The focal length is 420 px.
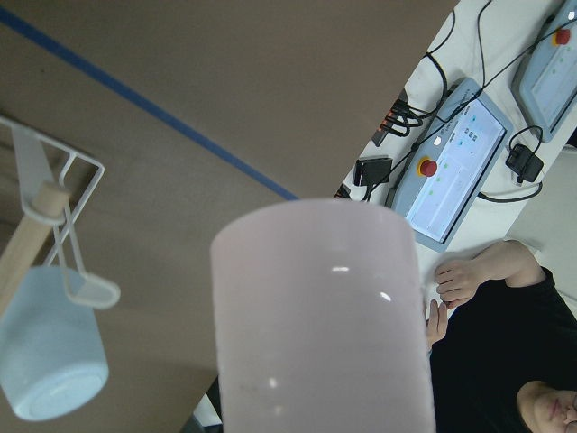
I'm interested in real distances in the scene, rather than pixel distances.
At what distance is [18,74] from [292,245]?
0.319m

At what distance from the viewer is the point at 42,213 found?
0.660 feet

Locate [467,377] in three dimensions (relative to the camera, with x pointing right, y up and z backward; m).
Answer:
(0.479, -0.438, -1.122)

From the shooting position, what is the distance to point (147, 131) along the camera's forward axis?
0.385 metres

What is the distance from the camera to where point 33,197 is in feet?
0.691

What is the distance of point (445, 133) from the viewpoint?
73.2 centimetres

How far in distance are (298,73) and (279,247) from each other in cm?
37.8

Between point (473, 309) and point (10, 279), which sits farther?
point (473, 309)

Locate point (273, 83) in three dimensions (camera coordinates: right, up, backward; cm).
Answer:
(-1.7, 13.7, -43.5)

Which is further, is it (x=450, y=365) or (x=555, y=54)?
(x=450, y=365)

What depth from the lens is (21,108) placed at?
0.326 m

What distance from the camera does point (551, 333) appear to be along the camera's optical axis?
1064mm

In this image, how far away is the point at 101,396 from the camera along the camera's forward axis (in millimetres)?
474

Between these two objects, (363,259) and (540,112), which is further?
(540,112)

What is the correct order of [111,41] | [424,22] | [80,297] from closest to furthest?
[80,297], [111,41], [424,22]

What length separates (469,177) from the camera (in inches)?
32.39

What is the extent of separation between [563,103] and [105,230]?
961 mm

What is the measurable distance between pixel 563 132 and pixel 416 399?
112.6 centimetres

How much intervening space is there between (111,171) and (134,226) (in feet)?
0.202

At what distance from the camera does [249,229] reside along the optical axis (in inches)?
4.33

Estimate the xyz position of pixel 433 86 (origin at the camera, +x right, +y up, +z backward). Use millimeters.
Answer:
(244, 219, -709)

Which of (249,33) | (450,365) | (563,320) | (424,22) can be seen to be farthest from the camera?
(450,365)

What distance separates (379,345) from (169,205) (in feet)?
1.170
